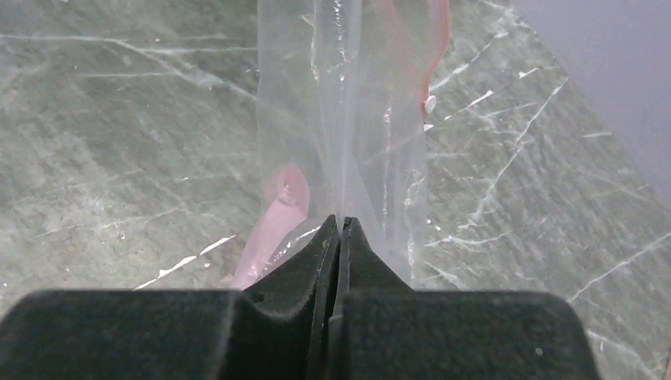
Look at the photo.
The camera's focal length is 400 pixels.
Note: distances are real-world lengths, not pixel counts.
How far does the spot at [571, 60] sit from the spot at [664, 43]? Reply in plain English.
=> Measured point to point, the spot at [664, 43] and the spot at [571, 60] are 4.0 inches apart.
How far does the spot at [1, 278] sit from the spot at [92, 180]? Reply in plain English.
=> Measured point to point, the spot at [92, 180] and the spot at [1, 278] are 2.6 inches apart.
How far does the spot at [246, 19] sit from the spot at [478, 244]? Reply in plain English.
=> Measured point to point, the spot at [478, 244] and the spot at [246, 19] are 10.9 inches apart.
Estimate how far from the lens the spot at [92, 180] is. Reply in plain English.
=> Measured from the camera, the spot at [92, 180] is 9.7 inches away.
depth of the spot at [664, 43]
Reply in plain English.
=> Looking through the camera, the spot at [664, 43] is about 16.6 inches away.
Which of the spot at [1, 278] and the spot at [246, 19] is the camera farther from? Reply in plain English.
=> Given the spot at [1, 278] and the spot at [246, 19], the farther one from the lens is the spot at [246, 19].
